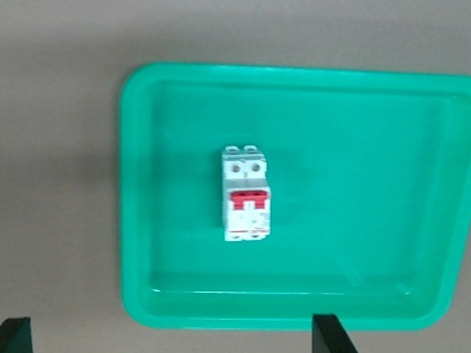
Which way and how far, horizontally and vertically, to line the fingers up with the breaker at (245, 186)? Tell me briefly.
Roughly 4.8 cm right and 0.3 cm up.
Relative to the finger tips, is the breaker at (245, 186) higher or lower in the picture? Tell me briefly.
In the picture, the breaker at (245, 186) appears higher than the finger tips.
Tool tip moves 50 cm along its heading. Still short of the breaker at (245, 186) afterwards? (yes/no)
No.
